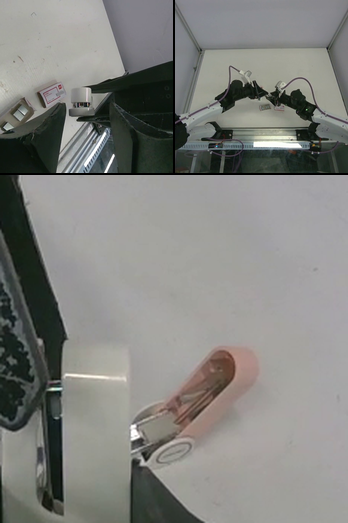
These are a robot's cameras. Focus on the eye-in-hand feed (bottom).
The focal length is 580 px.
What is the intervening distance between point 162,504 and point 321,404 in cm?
25.5

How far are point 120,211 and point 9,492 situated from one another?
13.23 inches

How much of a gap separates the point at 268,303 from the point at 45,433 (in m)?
0.285

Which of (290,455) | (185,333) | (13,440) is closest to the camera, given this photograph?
(13,440)

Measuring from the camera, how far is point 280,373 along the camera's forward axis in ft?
1.192

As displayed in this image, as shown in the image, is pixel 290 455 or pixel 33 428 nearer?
pixel 33 428

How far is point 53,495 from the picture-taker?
12.8 cm

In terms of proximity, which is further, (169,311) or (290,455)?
(169,311)

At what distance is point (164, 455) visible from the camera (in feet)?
1.017

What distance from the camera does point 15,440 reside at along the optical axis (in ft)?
0.404

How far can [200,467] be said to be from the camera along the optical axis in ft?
1.057

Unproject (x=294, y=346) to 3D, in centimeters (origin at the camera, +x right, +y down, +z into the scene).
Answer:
(7.2, 0.0, 37.5)

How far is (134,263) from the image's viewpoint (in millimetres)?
404

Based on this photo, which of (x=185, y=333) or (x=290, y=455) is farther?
(x=185, y=333)

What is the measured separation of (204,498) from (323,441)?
7.7 centimetres

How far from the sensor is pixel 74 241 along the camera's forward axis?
411mm

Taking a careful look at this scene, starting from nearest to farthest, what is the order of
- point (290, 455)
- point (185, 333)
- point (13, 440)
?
point (13, 440) < point (290, 455) < point (185, 333)

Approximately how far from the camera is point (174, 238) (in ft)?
1.379

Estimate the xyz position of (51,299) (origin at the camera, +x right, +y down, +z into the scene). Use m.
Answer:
(-0.032, -0.013, 0.152)

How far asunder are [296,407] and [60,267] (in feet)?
0.588

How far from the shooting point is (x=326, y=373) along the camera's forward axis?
0.366 m

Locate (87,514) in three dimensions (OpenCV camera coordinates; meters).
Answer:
(-0.019, 0.037, 0.127)

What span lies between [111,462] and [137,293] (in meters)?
0.268
